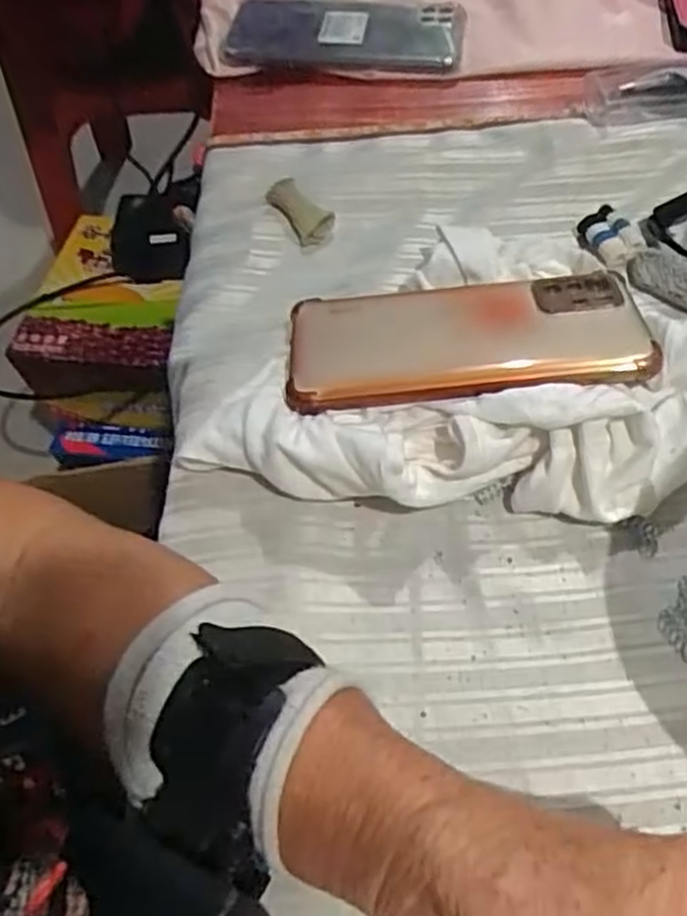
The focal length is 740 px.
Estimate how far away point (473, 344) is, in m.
0.331
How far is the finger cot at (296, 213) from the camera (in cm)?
41.9
